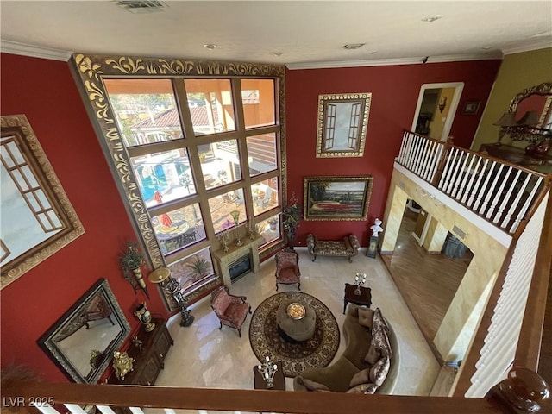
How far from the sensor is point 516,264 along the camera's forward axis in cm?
213

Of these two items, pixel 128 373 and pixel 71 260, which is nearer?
pixel 71 260

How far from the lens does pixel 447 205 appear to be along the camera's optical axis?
3.88 meters

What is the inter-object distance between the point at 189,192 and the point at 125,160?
1257 mm

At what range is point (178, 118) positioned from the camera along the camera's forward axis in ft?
12.8

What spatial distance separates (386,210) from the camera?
607 centimetres

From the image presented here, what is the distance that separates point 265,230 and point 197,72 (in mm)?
3960

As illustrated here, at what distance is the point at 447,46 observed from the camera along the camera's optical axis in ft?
10.8

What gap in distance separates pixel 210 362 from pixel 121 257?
257cm

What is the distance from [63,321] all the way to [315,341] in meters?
4.03

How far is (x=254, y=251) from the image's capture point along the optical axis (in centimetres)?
583

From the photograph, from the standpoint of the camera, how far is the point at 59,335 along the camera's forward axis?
2488 mm

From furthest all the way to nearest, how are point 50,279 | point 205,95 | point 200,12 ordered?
1. point 205,95
2. point 50,279
3. point 200,12

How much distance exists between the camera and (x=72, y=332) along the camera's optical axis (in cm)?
268

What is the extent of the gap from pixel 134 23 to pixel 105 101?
68.8 inches

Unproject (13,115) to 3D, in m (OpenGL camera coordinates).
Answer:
(-2.46, 0.86, -2.12)

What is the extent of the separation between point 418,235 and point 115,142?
8.10 m

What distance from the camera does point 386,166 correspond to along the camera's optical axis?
18.3ft

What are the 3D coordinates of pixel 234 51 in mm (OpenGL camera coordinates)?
(-573, 2132, -3098)

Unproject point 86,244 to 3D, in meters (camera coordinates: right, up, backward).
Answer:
(-2.40, -0.48, -2.87)

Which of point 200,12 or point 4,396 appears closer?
point 4,396

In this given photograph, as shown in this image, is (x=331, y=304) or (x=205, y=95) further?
(x=331, y=304)

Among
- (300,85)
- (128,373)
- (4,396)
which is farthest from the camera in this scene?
(300,85)
